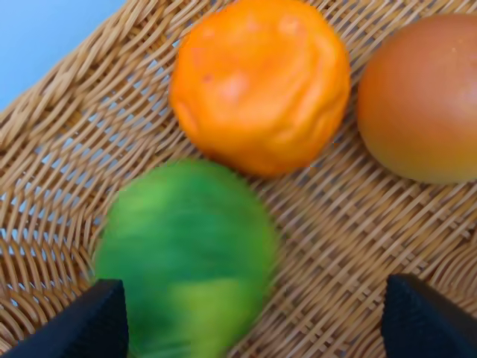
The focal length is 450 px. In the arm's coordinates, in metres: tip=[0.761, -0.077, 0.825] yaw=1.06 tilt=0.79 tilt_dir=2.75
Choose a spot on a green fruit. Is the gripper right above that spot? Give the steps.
Green fruit: at (186, 257)
Going straight down, the gripper lands at: (261, 300)
Offset right in the picture ≈ -0.020 m
Offset up in the picture ≈ 0.012 m
Picture right, in the arm's axes = (cos(yaw), sin(yaw)) = (cos(1.06), sin(1.06)) = (0.489, 0.872)
Picture up, in the arm's axes = (-sin(yaw), cos(yaw)) = (-0.872, 0.489)
Move = offset right × picture right + offset up × picture up = -0.020 × (0.489, 0.872) + 0.012 × (-0.872, 0.489) = (-0.020, -0.012) m
Target = tip + move = (0.761, -0.077) + (-0.020, -0.012) = (0.741, -0.089) m
Length of the move = √((-0.020)² + (-0.012)²) = 0.023 m
Lined up (within 0.02 m)? 0.023 ≥ 0.02, so no
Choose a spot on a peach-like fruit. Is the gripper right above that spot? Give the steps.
Peach-like fruit: at (421, 101)
Going straight down, the gripper lands at: (261, 300)
Offset right in the picture ≈ 0.056 m
Offset up in the picture ≈ 0.064 m
Picture right, in the arm's axes = (cos(yaw), sin(yaw)) = (cos(1.06), sin(1.06)) = (0.489, 0.872)
Picture up, in the arm's axes = (-sin(yaw), cos(yaw)) = (-0.872, 0.489)
Move = offset right × picture right + offset up × picture up = 0.056 × (0.489, 0.872) + 0.064 × (-0.872, 0.489) = (-0.028, 0.080) m
Target = tip + move = (0.761, -0.077) + (-0.028, 0.080) = (0.733, 0.003) m
Length of the move = √((-0.028)² + 0.080²) = 0.085 m
Lined up (within 0.02 m)? 0.085 ≥ 0.02, so no
